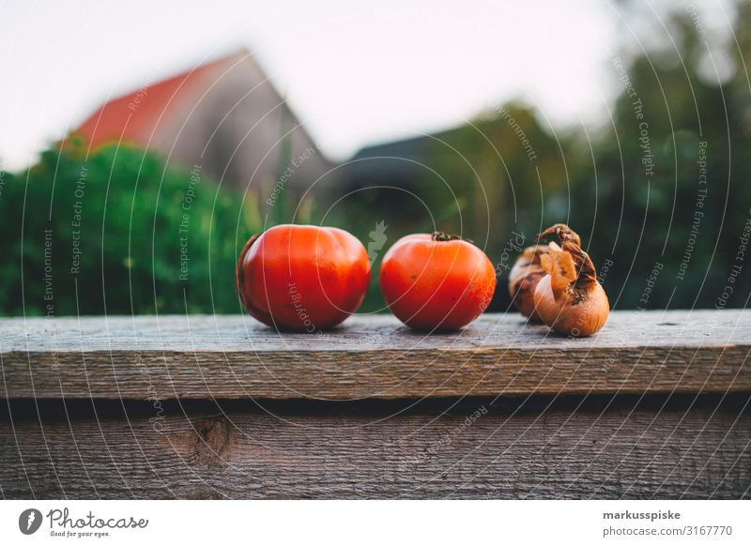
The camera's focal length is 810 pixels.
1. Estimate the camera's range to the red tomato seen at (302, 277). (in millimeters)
approximately 513mm
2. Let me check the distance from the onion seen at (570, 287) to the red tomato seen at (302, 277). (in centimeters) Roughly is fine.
approximately 16cm
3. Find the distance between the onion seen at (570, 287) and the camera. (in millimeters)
approximately 489mm
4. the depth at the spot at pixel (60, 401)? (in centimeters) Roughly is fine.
approximately 47cm
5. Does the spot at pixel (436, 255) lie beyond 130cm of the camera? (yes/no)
no
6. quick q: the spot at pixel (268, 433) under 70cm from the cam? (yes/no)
yes
